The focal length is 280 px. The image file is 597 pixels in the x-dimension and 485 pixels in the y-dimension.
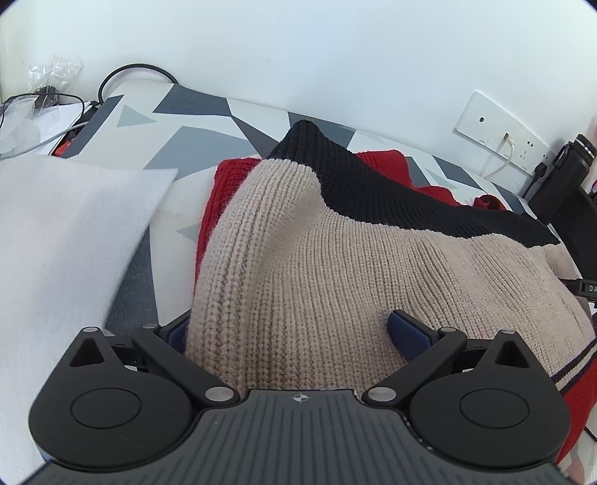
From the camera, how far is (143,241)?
17.3cm

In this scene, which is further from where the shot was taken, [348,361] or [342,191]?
[342,191]

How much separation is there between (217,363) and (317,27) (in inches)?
15.66

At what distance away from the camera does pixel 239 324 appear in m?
0.099

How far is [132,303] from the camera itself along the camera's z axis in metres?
0.143

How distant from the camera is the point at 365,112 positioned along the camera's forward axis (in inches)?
15.36

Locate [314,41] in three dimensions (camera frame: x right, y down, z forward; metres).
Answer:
(0.020, -0.284, 0.305)

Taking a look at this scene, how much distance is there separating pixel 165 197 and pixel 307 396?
0.652 ft

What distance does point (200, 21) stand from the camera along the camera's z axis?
0.266m

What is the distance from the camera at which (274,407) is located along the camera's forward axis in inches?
2.19

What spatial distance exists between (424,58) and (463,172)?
22.6 centimetres

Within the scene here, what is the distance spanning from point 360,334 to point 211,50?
15.43 inches

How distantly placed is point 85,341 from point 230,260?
66 mm

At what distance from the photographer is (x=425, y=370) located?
0.226 ft

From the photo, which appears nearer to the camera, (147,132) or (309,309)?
(309,309)

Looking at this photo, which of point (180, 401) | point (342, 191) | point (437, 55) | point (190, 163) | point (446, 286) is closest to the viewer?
point (180, 401)

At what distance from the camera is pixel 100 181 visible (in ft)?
0.651

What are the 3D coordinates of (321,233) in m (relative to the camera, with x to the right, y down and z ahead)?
(0.013, -0.009, 0.165)

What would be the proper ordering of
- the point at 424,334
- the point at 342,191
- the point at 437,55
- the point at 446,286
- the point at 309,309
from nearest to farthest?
the point at 424,334
the point at 309,309
the point at 446,286
the point at 342,191
the point at 437,55

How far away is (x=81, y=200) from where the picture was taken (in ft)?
0.587

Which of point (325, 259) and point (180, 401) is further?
point (325, 259)

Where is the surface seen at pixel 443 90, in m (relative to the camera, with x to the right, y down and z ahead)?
(0.233, -0.256, 0.353)

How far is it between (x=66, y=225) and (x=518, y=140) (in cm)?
70.4
